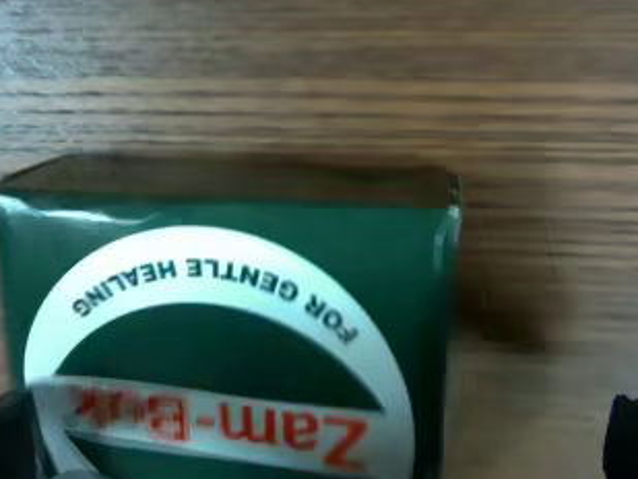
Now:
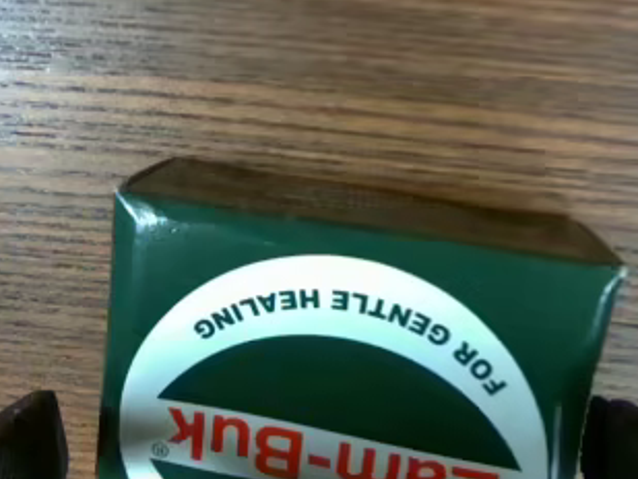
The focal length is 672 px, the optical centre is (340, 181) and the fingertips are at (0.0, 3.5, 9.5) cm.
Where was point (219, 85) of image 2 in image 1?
[85, 80]
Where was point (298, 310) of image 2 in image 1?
[159, 281]
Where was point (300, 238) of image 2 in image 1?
[151, 214]
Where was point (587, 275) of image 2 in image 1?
[421, 219]
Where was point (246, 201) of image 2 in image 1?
[105, 186]
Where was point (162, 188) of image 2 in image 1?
[33, 183]
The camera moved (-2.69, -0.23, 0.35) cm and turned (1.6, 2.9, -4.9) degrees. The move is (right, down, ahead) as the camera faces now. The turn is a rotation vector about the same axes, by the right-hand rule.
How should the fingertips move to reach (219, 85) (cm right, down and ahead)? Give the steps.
In image 1: (85, 80)
Lens distortion: small
With the camera's turn undone = (85, 80) rotated by (-1.6, -2.9, 4.9) degrees = (56, 74)
Parallax in x = 56 - 219 = -163 px
Pixels from centre = 56 - 340 = -284 px
Depth = (focal length * move right - pixels from centre * move ahead) / parallax = (672 * (-2.69) - (-284) * 0.35) / (-163) = (-1807.68 - (-99.4)) / (-163) = -1708.28 / (-163) = 10.5 cm
Right of the camera = (x - centre x) * depth / focal length = (219 - 340) * 10.5 / 672 = -1.9 cm
Down from the camera = (y - centre y) * depth / focal length = (85 - 181) * 10.5 / 672 = -1.5 cm
From the fingertips = (right, down, depth) - fingertips = (-1.9, -1.5, 10.5) - (0.0, 3.5, 9.5) = (-1.9, -5.0, 1.0) cm
Between the fingers? no
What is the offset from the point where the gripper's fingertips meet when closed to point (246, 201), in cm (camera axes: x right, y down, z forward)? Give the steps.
In image 1: (105, 186)
Lens distortion: small
With the camera's turn undone = (105, 186) rotated by (-1.6, -2.9, 4.9) degrees = (66, 183)
Parallax in x = 66 - 246 = -180 px
Pixels from centre = 66 - 340 = -274 px
Depth = (focal length * move right - pixels from centre * move ahead) / parallax = (672 * (-2.69) - (-274) * 0.35) / (-180) = (-1807.68 - (-95.9)) / (-180) = -1711.78 / (-180) = 9.5 cm
Right of the camera = (x - centre x) * depth / focal length = (246 - 340) * 9.5 / 672 = -1.3 cm
Down from the camera = (y - centre y) * depth / focal length = (201 - 181) * 9.5 / 672 = 0.3 cm
From the fingertips = (right, down, depth) - fingertips = (-1.3, 0.3, 9.5) - (0.0, 3.5, 9.5) = (-1.3, -3.2, 0.0) cm
Between the fingers? no
